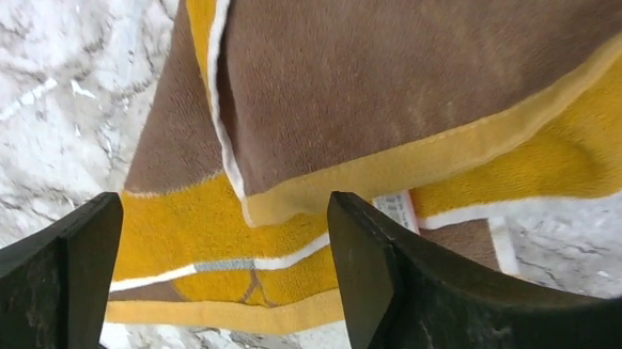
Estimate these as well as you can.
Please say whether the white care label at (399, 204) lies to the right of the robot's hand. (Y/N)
Y.
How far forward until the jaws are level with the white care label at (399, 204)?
Approx. 0.6 inches.
